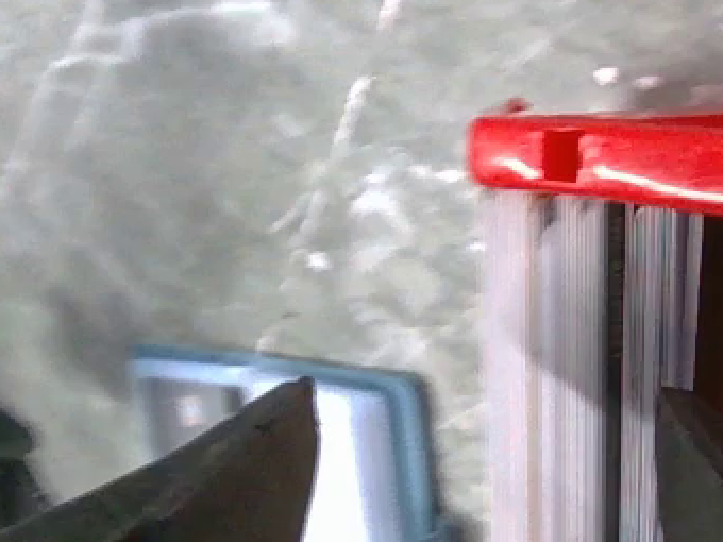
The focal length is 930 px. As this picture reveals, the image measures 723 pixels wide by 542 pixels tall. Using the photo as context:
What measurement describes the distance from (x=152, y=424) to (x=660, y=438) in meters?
0.26

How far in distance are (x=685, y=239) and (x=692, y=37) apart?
6.0 cm

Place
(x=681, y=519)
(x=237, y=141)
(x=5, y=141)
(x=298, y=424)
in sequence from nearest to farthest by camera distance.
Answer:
1. (x=681, y=519)
2. (x=298, y=424)
3. (x=237, y=141)
4. (x=5, y=141)

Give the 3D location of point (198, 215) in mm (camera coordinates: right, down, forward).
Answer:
(-56, -19, 343)

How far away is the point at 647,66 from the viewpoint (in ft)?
0.64

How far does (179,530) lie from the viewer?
0.09 meters

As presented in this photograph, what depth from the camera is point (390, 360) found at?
0.913 feet

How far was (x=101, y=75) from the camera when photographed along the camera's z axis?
1.240 feet

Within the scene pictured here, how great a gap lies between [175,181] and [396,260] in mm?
117

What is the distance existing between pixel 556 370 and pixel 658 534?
1.35 inches

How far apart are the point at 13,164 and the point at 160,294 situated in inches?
5.03

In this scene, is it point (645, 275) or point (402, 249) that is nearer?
point (645, 275)

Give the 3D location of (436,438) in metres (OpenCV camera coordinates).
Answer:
(0.023, 0.049, 0.268)

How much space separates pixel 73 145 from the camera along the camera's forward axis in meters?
0.41

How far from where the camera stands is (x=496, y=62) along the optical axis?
0.23m

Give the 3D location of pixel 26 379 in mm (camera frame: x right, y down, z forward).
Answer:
(-165, 55, 497)

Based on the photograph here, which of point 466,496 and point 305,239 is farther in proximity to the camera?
point 305,239

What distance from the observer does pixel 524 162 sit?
14.4cm

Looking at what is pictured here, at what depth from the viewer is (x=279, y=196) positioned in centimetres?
30.4

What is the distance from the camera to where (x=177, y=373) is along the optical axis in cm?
34.7

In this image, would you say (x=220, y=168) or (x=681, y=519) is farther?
(x=220, y=168)

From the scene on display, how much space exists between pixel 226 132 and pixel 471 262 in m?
0.11

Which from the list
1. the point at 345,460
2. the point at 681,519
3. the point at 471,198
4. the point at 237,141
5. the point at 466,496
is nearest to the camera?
the point at 681,519
